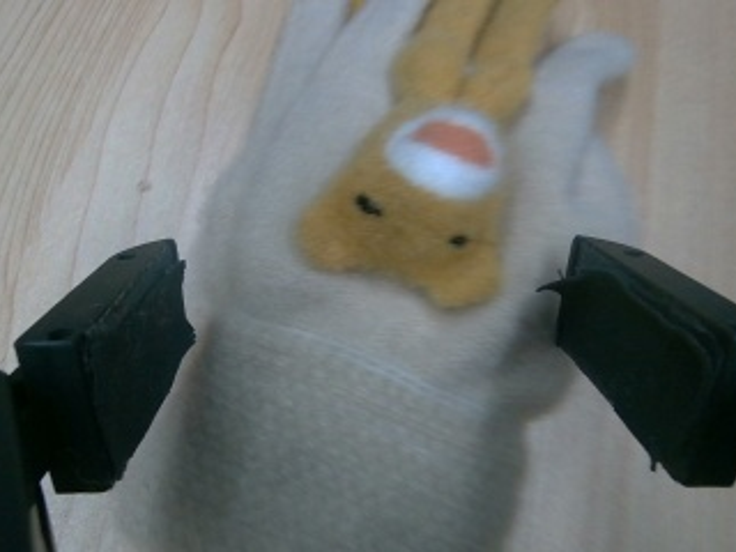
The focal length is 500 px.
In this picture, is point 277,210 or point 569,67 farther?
point 569,67

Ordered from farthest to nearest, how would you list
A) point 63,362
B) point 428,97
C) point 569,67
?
point 569,67
point 428,97
point 63,362

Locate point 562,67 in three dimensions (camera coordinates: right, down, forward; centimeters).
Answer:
(5.2, -5.6, 13.7)

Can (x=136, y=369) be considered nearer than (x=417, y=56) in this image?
Yes

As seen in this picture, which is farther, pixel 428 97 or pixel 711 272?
pixel 711 272

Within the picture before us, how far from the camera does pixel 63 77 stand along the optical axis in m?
0.159

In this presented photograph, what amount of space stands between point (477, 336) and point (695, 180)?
4.43 inches

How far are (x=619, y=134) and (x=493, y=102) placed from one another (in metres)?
0.072

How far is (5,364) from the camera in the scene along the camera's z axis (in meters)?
0.126

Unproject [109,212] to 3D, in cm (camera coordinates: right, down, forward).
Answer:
(-7.8, -1.9, 14.4)

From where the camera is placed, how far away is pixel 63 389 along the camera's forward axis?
6.4 cm

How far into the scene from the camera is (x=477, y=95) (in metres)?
0.116

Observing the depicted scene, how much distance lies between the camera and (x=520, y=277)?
0.095m

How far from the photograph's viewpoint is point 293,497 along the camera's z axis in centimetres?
8.9

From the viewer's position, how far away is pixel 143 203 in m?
0.146

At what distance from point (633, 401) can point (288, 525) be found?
6.2cm

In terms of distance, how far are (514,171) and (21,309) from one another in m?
0.134

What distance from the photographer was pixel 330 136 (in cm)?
11.1

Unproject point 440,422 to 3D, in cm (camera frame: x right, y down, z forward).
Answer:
(1.3, 2.7, 9.3)

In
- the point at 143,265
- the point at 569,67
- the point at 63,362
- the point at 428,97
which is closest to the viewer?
the point at 63,362

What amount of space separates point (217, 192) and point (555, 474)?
0.400 ft

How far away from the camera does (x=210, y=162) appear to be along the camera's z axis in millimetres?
152
